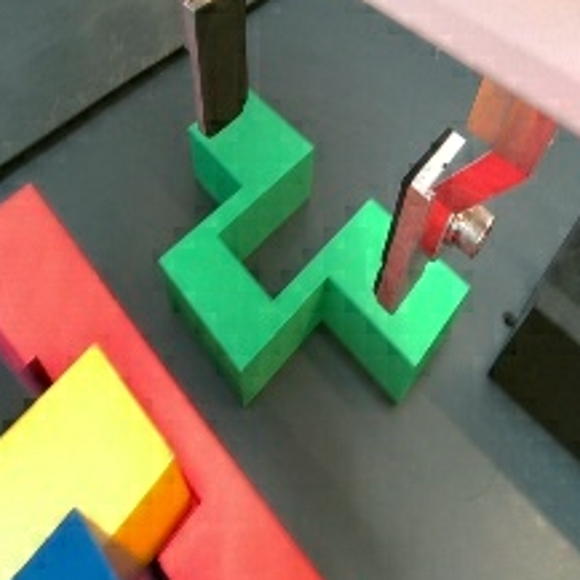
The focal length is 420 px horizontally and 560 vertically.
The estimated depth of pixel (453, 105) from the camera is 30.9 centimetres.
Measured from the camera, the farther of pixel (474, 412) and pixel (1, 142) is pixel (1, 142).
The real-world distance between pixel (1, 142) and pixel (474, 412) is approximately 29.7 centimetres.
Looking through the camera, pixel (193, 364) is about 20.9 centimetres away.
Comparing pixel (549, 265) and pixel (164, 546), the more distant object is pixel (549, 265).
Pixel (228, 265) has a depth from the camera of 20.0 centimetres.
